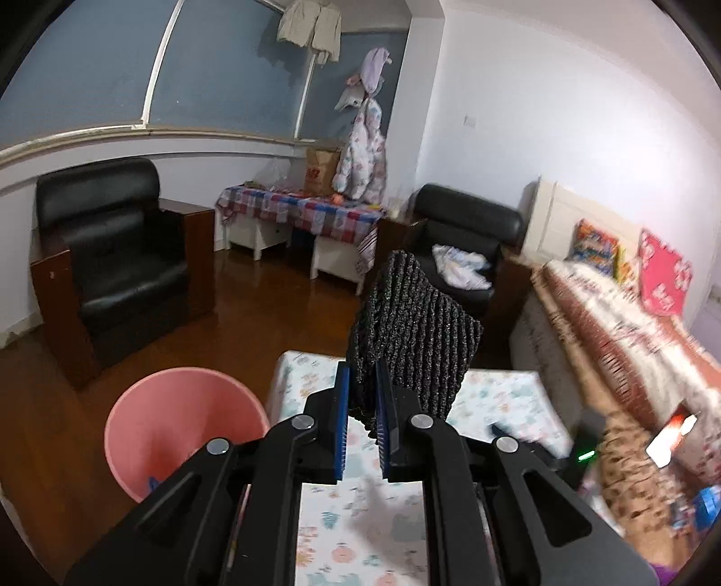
Roughly how far is the spot at [509, 176] from the spot at [410, 153] in the actual scene?
[A] 1.58 metres
[B] 1.12 metres
[C] 2.24 metres
[D] 0.79 metres
D
In this image, which is closer: the spot at [581, 199] or the spot at [333, 128]?
[A] the spot at [581, 199]
[B] the spot at [333, 128]
A
Guess how far the spot at [509, 176] is from the lens.
[A] 0.87 metres
[B] 0.43 metres
[C] 1.75 metres
C
what is distance of the spot at [410, 153] to the camera
[A] 0.98 metres
[B] 1.89 metres
B
quick q: the spot at [264, 86] under 3 metres from the cam?
[A] No
[B] Yes
B
